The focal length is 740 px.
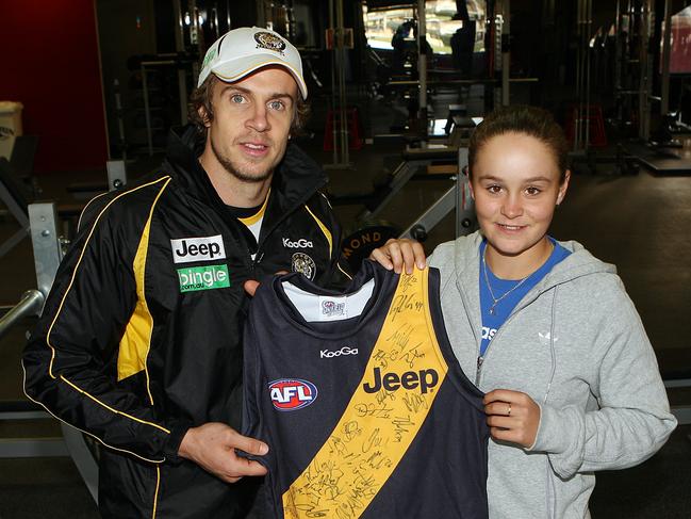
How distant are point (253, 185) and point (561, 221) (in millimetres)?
5722

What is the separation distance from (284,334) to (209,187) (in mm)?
396

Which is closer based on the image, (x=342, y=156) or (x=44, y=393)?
(x=44, y=393)

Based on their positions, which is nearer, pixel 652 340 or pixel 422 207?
pixel 652 340

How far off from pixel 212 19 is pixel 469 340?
38.7 ft

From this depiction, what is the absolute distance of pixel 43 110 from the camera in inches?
436

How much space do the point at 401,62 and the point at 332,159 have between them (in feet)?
8.76

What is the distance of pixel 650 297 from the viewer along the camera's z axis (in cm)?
485

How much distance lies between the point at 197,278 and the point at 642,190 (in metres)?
7.69

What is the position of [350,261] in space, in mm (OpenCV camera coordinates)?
(34, 13, 4672)

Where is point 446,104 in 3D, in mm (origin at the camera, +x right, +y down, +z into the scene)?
(1740, -2656, 12694)

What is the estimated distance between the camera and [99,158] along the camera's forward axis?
11432 mm

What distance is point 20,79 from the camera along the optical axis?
1092 cm

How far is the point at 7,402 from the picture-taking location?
2.78m

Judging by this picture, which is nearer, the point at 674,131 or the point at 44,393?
the point at 44,393

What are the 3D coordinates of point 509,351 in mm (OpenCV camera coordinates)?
(312, 174, 1404)

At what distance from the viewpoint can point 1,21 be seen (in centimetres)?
1074

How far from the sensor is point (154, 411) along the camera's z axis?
5.05ft

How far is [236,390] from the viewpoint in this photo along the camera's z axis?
5.24 feet

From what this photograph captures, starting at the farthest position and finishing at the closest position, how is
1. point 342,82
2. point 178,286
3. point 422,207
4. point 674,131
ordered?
point 674,131
point 342,82
point 422,207
point 178,286

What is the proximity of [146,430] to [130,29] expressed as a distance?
11809 mm

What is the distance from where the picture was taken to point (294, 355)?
145 centimetres

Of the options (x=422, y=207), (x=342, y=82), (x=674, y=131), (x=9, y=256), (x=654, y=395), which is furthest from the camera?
(x=674, y=131)
